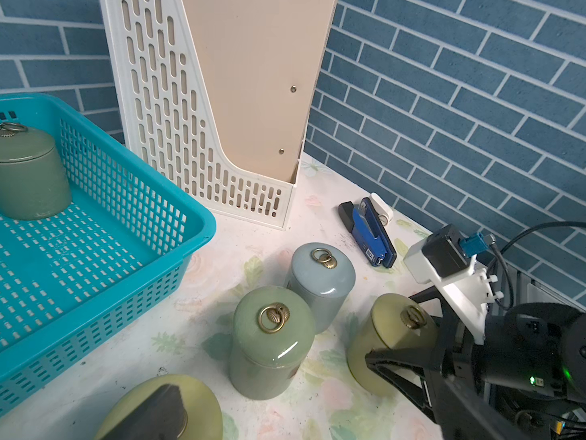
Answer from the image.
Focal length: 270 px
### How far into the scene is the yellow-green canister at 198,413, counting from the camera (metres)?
0.186 metres

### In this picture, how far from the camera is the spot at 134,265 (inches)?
14.3 inches

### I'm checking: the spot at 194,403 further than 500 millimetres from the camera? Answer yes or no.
no

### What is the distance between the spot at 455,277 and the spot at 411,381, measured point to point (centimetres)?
12.1 centimetres

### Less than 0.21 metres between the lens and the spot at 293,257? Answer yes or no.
no

